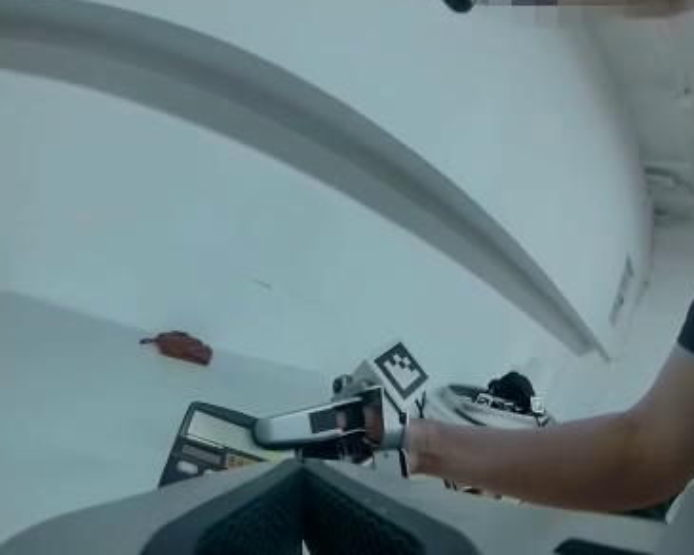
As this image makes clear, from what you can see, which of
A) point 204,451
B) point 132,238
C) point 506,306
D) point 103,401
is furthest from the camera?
point 506,306

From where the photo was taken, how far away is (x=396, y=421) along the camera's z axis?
0.850 feet

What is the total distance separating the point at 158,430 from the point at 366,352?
2.091ft

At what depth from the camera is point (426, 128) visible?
656 millimetres

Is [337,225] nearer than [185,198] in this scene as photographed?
No

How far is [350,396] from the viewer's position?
28.1cm

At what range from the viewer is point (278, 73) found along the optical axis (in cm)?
50.2

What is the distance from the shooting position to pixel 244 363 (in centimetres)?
69.9

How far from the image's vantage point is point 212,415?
223mm

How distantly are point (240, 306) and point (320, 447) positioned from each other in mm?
510

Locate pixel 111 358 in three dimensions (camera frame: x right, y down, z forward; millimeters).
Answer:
(-473, 152, 444)

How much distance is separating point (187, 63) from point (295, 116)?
26.2 centimetres

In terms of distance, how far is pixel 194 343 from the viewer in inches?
24.41

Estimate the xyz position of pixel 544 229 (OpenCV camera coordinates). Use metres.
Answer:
(0.703, -0.187, 0.968)

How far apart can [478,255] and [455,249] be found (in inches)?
4.33

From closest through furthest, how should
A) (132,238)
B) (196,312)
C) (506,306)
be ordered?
(132,238) < (196,312) < (506,306)

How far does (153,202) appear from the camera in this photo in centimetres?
54.4

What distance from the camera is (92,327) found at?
1.616ft

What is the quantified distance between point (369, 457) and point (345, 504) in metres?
0.212

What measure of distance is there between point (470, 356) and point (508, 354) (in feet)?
0.891

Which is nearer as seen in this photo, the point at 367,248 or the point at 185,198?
the point at 185,198

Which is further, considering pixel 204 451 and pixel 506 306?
pixel 506 306

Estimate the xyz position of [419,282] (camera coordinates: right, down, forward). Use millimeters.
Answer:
(220, 12, 884)
